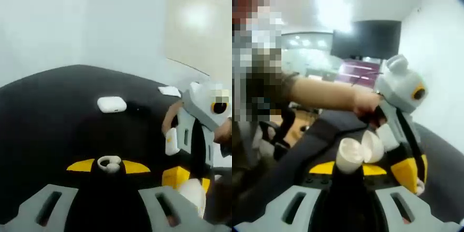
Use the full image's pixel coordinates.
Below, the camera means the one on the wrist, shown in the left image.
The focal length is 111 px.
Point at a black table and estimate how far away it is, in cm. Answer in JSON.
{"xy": [16, 137], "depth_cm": 12.6}
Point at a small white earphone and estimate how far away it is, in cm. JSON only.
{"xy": [109, 163], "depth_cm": 11.4}
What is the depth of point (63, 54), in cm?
54.7
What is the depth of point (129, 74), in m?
0.584
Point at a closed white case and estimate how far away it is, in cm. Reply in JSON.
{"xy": [112, 104], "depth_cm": 22.2}
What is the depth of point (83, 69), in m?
0.552
